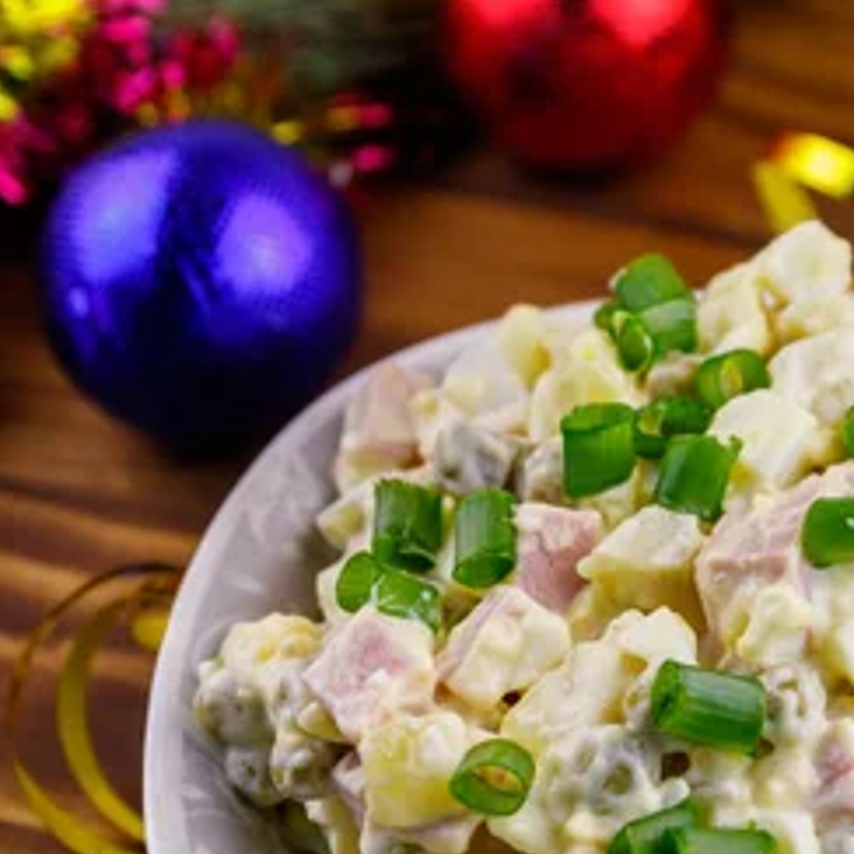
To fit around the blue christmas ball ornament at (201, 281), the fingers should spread 5.5 cm.
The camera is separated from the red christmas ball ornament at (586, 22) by 61.5 cm.
